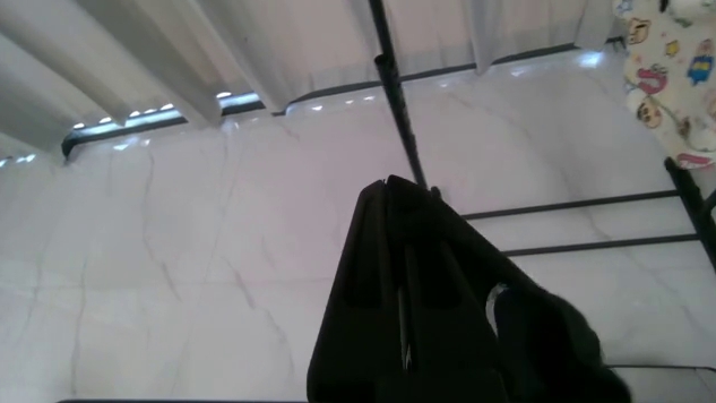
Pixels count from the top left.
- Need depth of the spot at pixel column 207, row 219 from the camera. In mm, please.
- About 1501 millimetres
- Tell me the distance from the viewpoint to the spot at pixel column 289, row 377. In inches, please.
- About 43.0 inches
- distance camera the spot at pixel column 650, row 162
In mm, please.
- About 1109 millimetres
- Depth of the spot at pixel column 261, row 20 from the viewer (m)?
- About 1.384 metres
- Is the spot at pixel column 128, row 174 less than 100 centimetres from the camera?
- No
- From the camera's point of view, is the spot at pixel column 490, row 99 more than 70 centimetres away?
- Yes
